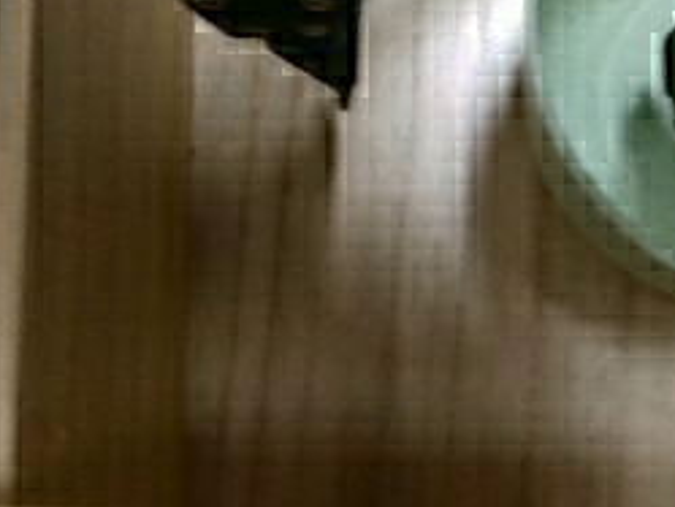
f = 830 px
| the surface at (654,204) depth from viewpoint | 20 cm |
| closer to viewer the surface at (90,226) vs the surface at (445,77) | The surface at (90,226) |
| the surface at (670,134) z distance from camera | 20 cm |
| measured depth of the surface at (389,318) | 21 cm |
| farther from viewpoint the surface at (85,123) vs the surface at (364,402) | The surface at (364,402) |
| d(the surface at (654,204), the surface at (90,226)) | 13 cm |
